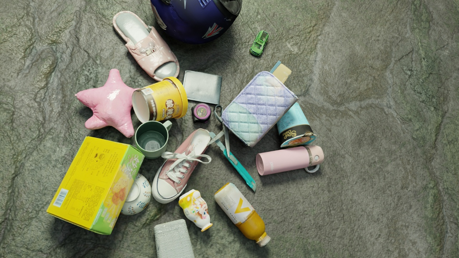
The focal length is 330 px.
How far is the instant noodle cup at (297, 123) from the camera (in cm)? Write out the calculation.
Edge pixels: (291, 106), (311, 142)
Real size ≈ 12.4 cm
Size in the image = √((311 - 291)² + (142 - 106)²) = 41 px
Distance from the camera = focal length × real size / size in the image = 330 × 12.4 / 41 = 99.8 cm
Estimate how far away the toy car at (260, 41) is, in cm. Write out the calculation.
Edge pixels: (265, 31), (253, 55)
Real size ≈ 8.9 cm
Size in the image = √((265 - 253)² + (55 - 31)²) = 27 px
Distance from the camera = focal length × real size / size in the image = 330 × 8.9 / 27 = 108.8 cm
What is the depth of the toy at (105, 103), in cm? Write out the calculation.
Edge pixels: (116, 68), (116, 129)
Real size ≈ 16.6 cm
Size in the image = 129 - 68 = 61 px
Distance from the camera = focal length × real size / size in the image = 330 × 16.6 / 61 = 89.8 cm
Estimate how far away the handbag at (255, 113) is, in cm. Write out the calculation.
Edge pixels: (283, 83), (235, 135)
Real size ≈ 19.7 cm
Size in the image = √((283 - 235)² + (135 - 83)²) = 71 px
Distance from the camera = focal length × real size / size in the image = 330 × 19.7 / 71 = 91.6 cm
